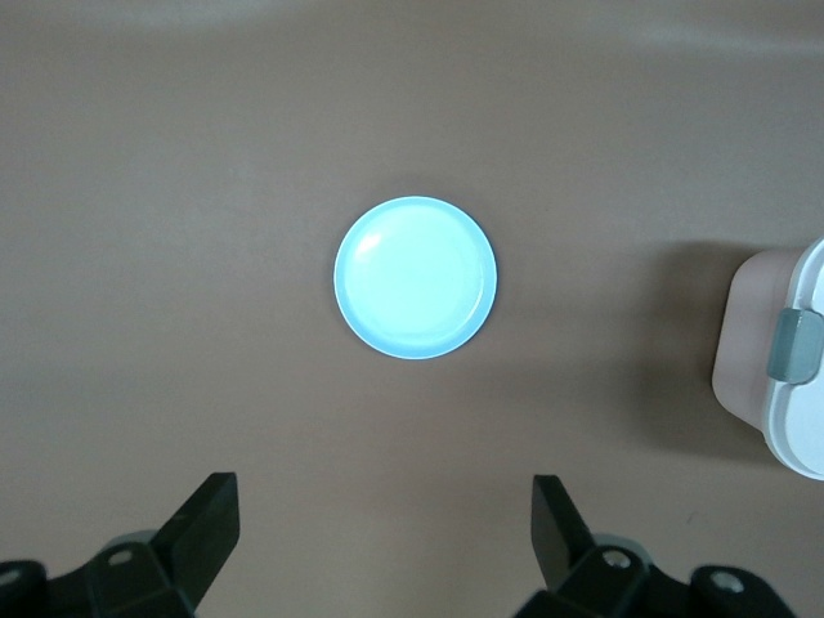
To point the jaws dead-on at the light blue plate at 415,277, how much should they move horizontally and vertically in the tool frame, in inches? 0.3 inches right, 2.7 inches up
Along the approach direction, how far is the light blue plate at 415,277 past the fingertips, in inches? 16.9 inches
